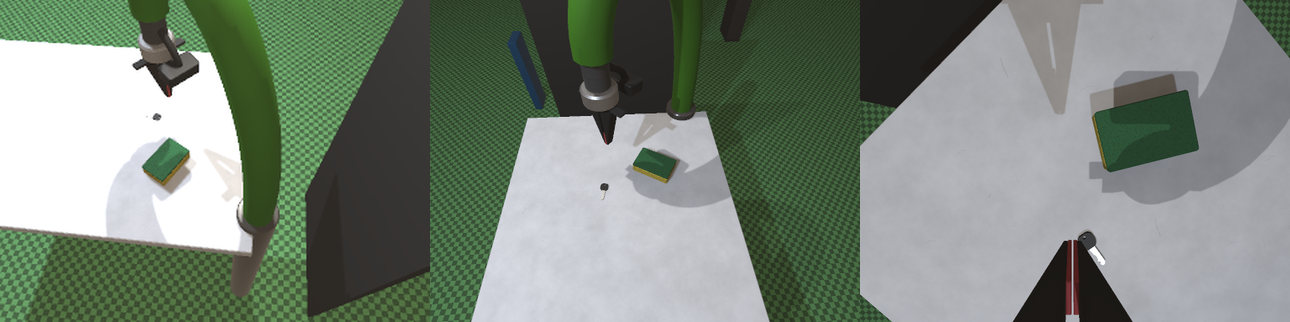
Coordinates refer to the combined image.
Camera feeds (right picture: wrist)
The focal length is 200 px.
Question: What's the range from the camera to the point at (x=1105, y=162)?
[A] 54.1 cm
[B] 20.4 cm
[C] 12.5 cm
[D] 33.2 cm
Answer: [B]

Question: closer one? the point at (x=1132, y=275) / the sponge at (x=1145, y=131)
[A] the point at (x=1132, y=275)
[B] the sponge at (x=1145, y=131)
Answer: [B]

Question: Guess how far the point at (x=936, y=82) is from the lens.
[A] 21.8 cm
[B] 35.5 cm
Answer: [A]

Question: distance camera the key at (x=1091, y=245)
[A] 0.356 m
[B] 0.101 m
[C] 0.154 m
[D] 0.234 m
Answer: [D]

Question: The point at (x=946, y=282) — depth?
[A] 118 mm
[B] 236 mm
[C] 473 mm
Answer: [B]

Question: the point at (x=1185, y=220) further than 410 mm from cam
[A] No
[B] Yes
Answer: [A]

